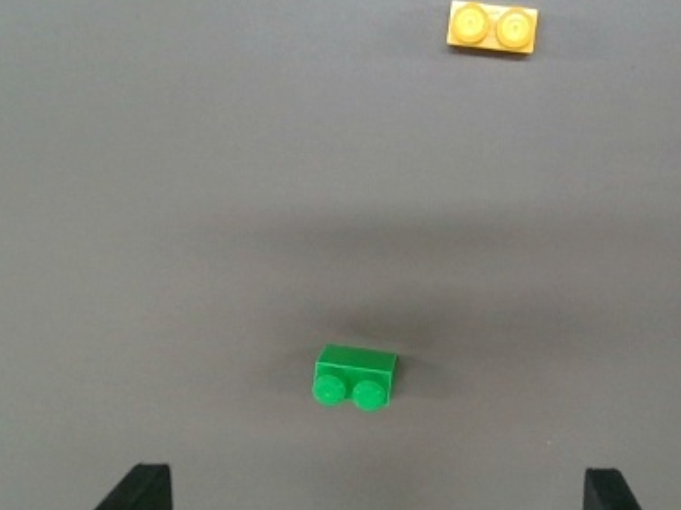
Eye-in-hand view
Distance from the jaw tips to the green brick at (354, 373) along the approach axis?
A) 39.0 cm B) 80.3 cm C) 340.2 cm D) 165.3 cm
A) 39.0 cm
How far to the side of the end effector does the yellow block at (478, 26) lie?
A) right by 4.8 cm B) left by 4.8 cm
A) right by 4.8 cm
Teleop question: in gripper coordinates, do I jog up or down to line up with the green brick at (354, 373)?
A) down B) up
A) down
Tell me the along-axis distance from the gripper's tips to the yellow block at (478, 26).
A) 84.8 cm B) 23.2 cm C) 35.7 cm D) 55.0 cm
C) 35.7 cm
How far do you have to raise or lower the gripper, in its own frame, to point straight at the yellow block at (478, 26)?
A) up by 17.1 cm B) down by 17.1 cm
A) up by 17.1 cm
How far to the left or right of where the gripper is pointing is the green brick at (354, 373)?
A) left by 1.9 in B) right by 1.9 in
A) left by 1.9 in
